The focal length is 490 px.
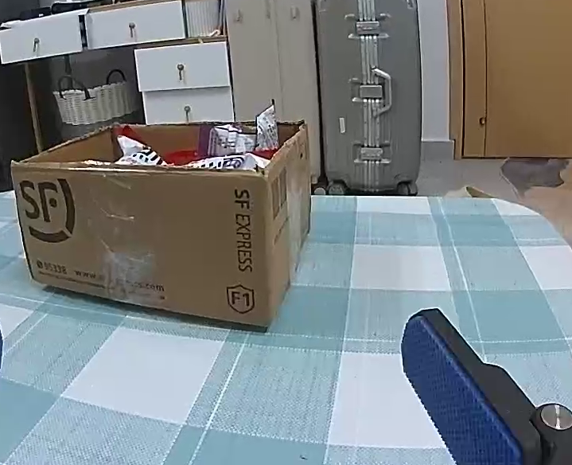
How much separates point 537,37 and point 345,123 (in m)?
1.197

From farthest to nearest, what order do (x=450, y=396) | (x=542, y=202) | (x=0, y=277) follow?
1. (x=542, y=202)
2. (x=0, y=277)
3. (x=450, y=396)

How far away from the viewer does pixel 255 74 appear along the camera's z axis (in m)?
1.819

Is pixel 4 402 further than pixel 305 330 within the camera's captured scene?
No

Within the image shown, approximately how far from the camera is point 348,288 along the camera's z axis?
39.6 centimetres

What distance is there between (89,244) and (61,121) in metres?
2.102

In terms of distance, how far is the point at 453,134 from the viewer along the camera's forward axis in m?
2.331

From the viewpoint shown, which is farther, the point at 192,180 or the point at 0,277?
the point at 0,277

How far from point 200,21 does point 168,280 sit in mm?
1706

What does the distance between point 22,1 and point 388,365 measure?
8.547 feet

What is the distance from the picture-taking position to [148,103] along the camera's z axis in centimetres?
195.5

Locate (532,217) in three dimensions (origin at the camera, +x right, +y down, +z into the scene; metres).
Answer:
(0.274, -0.009, 0.493)

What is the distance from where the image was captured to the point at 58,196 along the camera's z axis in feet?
1.102

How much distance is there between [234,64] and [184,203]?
5.350 feet

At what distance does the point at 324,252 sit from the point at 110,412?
0.812 ft

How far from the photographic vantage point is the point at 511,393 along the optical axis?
8.2 centimetres

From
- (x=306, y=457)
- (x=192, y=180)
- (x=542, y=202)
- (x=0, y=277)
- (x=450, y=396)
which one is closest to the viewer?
(x=450, y=396)

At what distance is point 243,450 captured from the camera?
248mm

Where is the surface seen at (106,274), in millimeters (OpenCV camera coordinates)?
(-135, 34, 353)

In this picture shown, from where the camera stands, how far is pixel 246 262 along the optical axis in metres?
0.318

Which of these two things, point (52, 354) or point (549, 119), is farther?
point (549, 119)

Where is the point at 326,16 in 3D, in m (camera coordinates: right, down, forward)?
(0.171, -0.789, 1.688)

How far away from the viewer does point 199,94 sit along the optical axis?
1.898 metres
